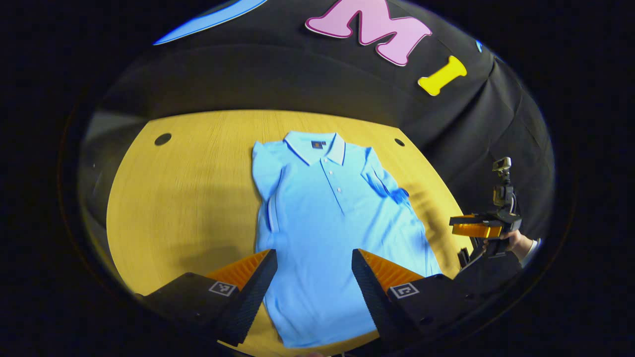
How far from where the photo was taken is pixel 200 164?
10.39 inches

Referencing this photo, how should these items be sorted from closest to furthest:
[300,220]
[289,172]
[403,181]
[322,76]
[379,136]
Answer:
1. [300,220]
2. [289,172]
3. [322,76]
4. [403,181]
5. [379,136]

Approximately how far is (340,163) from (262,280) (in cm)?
34.1

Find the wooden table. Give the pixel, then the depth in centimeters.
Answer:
[188, 198], 21.1 centimeters

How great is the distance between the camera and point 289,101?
0.431 metres

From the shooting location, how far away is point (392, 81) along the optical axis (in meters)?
0.396

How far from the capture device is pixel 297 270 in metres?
0.199

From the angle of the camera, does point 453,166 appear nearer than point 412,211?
No

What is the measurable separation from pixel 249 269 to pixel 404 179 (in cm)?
48.6

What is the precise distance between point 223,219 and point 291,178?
0.152m

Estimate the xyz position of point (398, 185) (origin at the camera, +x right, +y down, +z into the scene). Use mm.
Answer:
(224, 12, 424)

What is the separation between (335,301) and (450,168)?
878 millimetres

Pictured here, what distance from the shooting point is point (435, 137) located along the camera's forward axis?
68.2cm

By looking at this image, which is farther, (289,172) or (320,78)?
(320,78)

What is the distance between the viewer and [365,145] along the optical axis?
19.86 inches

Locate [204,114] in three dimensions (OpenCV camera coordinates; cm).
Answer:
(-35.8, -23.7, 35.3)

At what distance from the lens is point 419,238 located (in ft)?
1.007

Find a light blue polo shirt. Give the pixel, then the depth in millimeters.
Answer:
(327, 223), 271 millimeters

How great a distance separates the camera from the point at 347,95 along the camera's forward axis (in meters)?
0.449
